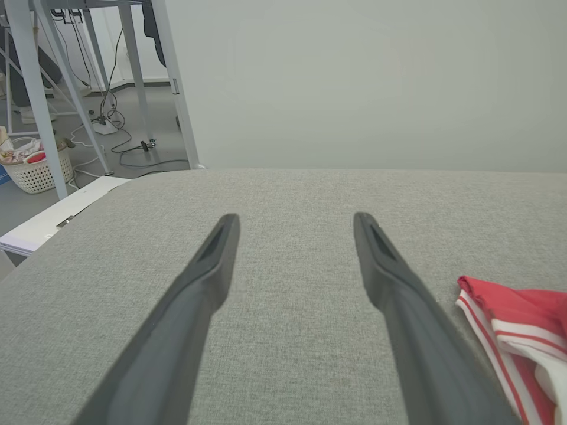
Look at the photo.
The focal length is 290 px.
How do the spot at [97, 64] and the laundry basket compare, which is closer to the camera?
the laundry basket
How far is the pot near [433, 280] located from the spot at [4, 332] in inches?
no pot in this image
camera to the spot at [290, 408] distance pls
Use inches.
7.1 inches
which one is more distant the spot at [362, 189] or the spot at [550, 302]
the spot at [362, 189]
